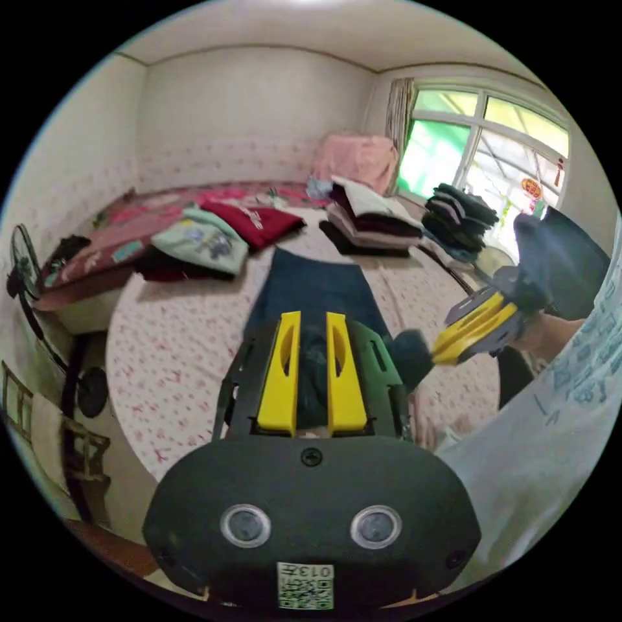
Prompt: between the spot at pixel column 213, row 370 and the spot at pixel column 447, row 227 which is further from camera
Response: the spot at pixel column 447, row 227

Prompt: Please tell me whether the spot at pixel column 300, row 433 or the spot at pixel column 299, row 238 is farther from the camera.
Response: the spot at pixel column 299, row 238

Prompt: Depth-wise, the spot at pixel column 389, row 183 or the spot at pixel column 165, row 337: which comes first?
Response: the spot at pixel column 165, row 337

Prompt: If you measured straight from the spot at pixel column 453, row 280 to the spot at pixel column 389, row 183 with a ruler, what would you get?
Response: 149.8 centimeters

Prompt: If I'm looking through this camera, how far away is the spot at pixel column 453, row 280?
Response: 72.6 centimeters

